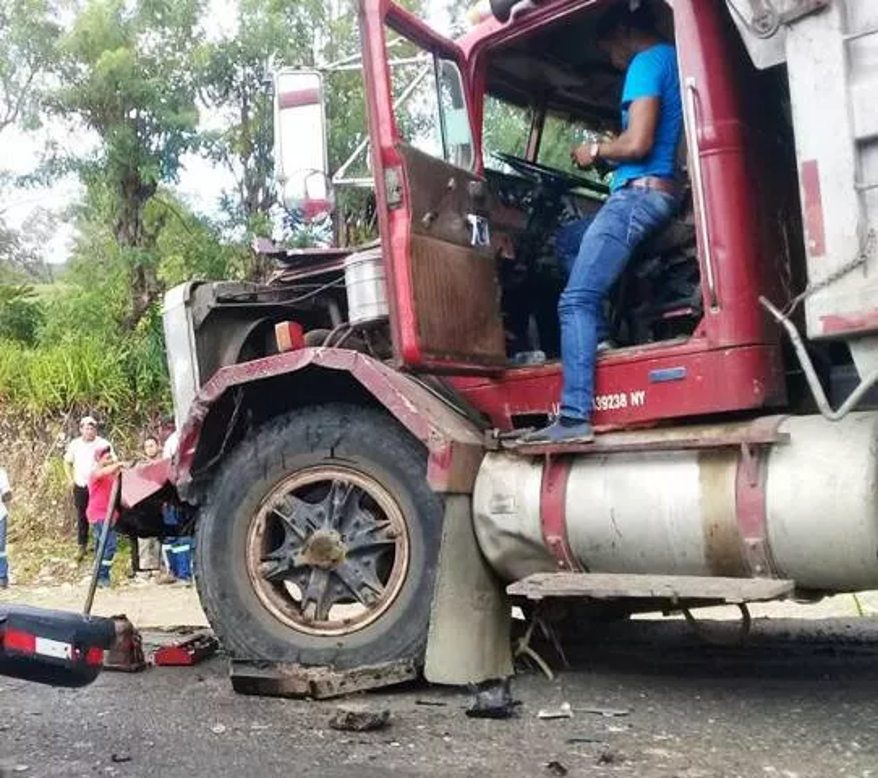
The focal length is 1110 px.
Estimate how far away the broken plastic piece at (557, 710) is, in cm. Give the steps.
Endpoints: (536, 715), (573, 712)
Physical size ≈ 13.0 cm
Size in pixels = √((573 − 536)² + (715 − 712)²) = 37 px
Depth = focal length × physical size / size in pixels = 1110 × 13.0 / 37 = 390.0 cm
